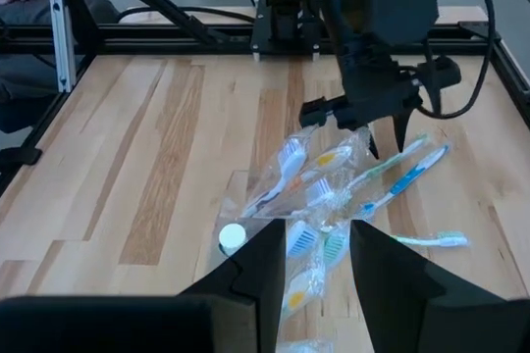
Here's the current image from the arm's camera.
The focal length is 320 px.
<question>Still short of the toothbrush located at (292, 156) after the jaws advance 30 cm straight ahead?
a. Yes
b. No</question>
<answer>b</answer>
